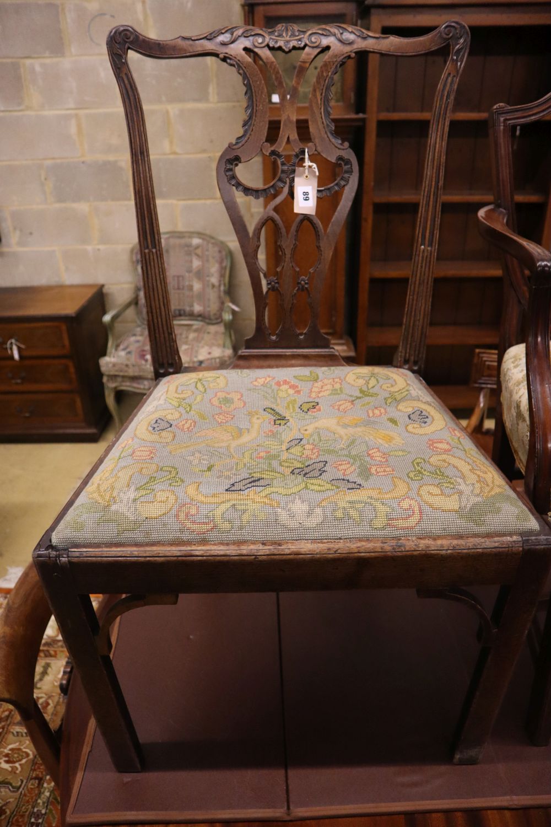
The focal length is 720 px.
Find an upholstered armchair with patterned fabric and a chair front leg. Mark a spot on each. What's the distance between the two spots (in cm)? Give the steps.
Upholstered armchair with patterned fabric: at (188, 315), depth ≈ 253.6 cm
Chair front leg: at (89, 659), depth ≈ 94.8 cm
Difference across the image ≈ 67.2 cm
Depth difference = 253.6 - 94.8 = 158.8 cm
Straight-line distance = √(difference across the image² + depth difference²) = √(67.2² + 158.8²) = 172.4 cm
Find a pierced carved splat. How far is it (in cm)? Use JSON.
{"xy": [281, 188], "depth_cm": 126.0}
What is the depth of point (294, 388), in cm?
118.8
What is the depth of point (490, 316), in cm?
259.8
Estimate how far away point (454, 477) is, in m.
0.950
